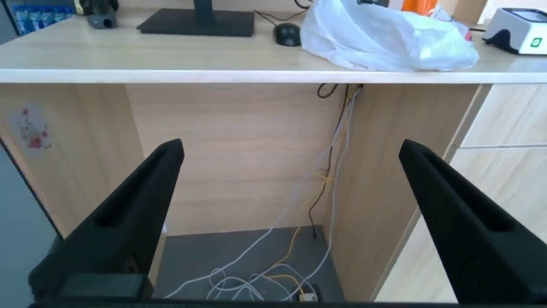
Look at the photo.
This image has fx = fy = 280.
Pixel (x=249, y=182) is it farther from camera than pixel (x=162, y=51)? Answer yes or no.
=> Yes
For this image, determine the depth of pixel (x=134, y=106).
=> 0.882 m
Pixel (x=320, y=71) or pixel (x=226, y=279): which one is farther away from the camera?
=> Pixel (x=226, y=279)
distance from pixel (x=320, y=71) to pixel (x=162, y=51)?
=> 0.258 m
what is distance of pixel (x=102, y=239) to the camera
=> 0.075 m
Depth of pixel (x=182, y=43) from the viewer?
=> 0.499 m
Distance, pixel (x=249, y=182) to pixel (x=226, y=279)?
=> 0.407 m
